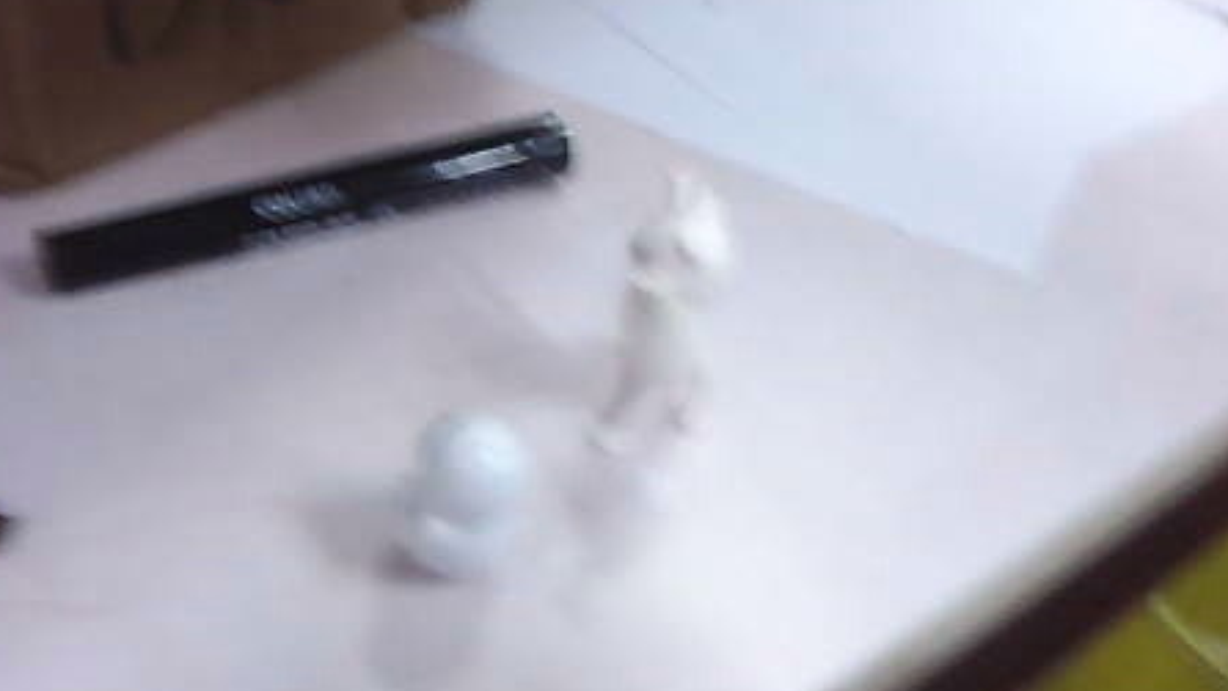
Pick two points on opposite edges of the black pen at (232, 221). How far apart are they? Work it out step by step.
Real size ≈ 14.0 cm
Opposite edges: (39, 266), (573, 143)
Size in the image = sqrt((573 - 39)^2 + (266 - 143)^2) = 548 px
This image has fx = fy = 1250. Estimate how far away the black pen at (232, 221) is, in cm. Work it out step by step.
Distance from the camera = focal length * real size / size in the image = 1250 * 14.0 / 548 = 31.9 cm
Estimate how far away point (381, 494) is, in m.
0.259
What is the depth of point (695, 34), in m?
0.421
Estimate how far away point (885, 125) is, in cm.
38.7
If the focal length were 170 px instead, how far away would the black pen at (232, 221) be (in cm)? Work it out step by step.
Distance from the camera = focal length * real size / size in the image = 170 * 14.0 / 548 = 4.3 cm
